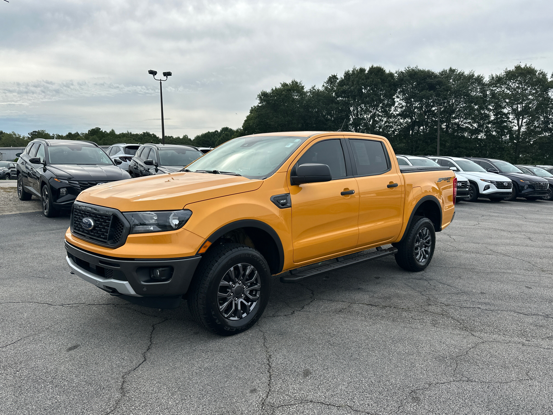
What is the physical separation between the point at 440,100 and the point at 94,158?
2018 inches

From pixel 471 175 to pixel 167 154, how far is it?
1133 cm

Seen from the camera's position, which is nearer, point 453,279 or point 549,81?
point 453,279

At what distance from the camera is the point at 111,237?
339 cm

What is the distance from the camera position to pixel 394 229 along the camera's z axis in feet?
17.4

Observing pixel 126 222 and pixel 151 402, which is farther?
pixel 126 222

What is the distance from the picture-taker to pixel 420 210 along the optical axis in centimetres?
605

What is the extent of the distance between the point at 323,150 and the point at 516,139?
2225 inches

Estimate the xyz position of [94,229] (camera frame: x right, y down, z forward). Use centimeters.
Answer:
(-154, 19, 355)

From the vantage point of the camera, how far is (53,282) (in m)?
4.99

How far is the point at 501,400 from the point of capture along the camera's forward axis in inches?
107

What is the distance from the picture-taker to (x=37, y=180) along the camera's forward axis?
970 cm

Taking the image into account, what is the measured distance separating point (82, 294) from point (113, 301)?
0.48 meters

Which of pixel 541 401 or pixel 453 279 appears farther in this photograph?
pixel 453 279

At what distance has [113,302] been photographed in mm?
4363

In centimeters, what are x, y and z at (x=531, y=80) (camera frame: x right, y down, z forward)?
(3109, -1547, 5150)

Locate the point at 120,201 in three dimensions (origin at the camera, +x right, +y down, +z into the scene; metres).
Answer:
(-1.26, -0.05, 3.41)

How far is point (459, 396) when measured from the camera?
9.07 ft

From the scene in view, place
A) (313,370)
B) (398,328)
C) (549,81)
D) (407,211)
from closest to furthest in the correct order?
1. (313,370)
2. (398,328)
3. (407,211)
4. (549,81)

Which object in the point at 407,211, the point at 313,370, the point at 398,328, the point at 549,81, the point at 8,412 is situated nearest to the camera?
the point at 8,412

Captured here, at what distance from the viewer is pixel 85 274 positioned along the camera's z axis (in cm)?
357

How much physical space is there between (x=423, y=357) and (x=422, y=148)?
55.0 m

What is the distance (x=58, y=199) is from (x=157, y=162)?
296 centimetres
